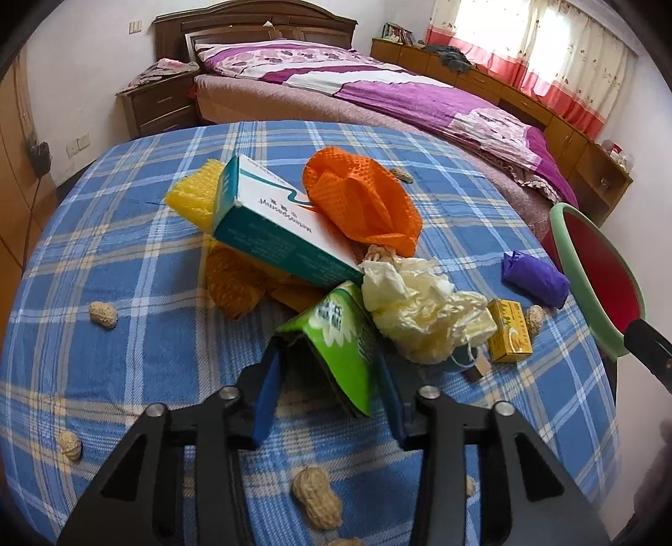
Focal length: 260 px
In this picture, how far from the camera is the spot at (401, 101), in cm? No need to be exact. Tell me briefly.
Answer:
Depth: 69 centimeters.
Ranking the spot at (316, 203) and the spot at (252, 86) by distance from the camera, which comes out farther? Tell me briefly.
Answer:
the spot at (252, 86)
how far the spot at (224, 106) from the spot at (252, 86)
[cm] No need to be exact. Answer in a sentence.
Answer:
My estimate is 24 centimeters.
